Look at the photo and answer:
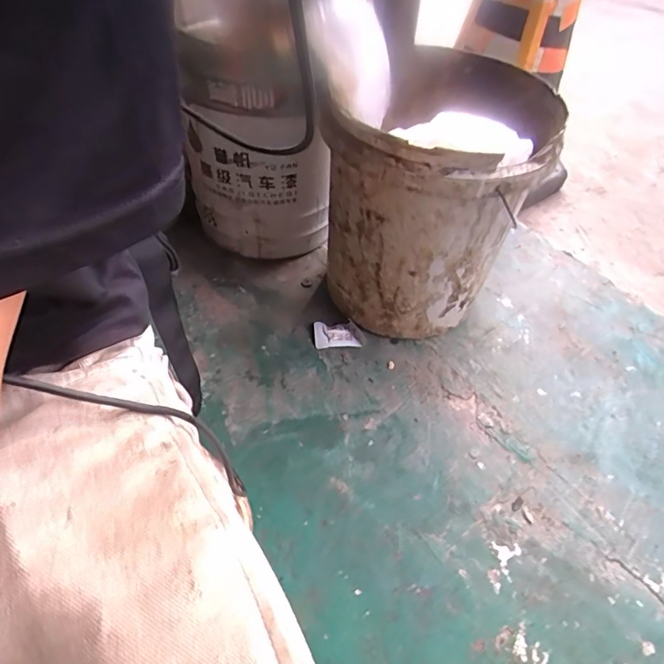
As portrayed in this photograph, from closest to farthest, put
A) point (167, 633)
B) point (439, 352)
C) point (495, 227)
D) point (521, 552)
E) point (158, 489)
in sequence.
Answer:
point (167, 633) → point (158, 489) → point (521, 552) → point (495, 227) → point (439, 352)

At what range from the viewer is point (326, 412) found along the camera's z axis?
25.41 inches

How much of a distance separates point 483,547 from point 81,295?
0.49 metres

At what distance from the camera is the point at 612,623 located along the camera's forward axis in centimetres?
49.2

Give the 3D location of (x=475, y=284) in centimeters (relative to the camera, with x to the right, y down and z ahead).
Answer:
(20.3, -6.6, 67.6)

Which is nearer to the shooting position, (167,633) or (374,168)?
(167,633)

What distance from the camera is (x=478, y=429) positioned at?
645 mm

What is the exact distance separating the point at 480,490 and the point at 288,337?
344 mm

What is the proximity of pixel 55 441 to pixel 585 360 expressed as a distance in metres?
0.71

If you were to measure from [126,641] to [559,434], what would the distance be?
590 mm

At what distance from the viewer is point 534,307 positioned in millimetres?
798

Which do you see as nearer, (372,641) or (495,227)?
(372,641)

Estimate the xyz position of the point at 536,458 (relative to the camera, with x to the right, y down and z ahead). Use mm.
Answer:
(262, 162, 611)

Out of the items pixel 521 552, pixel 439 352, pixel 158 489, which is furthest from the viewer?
pixel 439 352

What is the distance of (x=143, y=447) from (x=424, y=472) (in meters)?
0.41

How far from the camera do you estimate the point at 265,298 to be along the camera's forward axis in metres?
0.78

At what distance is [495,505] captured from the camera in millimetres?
572

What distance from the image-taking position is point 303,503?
55.4 centimetres

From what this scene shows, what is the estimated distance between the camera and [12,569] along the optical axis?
0.675 feet

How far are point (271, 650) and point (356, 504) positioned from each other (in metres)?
0.34

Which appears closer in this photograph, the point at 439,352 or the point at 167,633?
the point at 167,633

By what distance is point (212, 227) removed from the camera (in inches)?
32.66

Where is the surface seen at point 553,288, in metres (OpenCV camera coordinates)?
(0.385, -0.075, 0.831)
